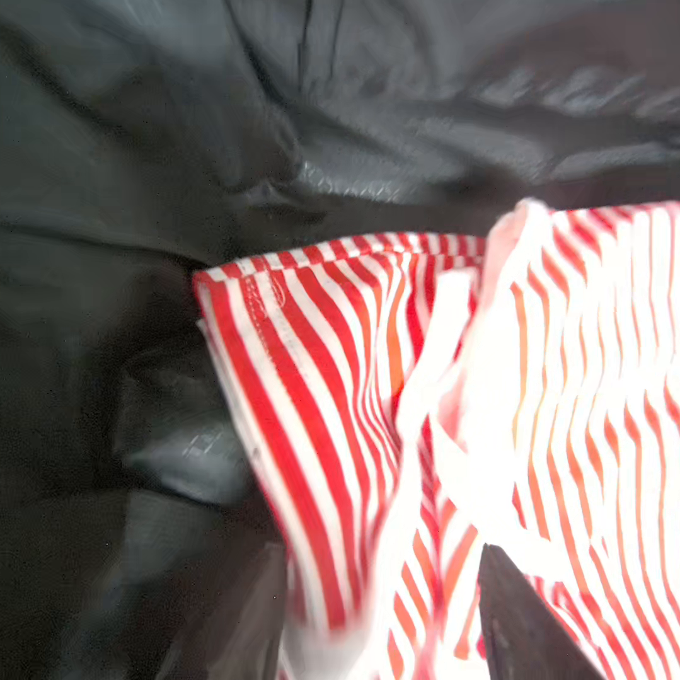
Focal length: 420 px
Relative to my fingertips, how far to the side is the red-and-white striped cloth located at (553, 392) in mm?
65mm right
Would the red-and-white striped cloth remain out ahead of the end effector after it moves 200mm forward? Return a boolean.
False
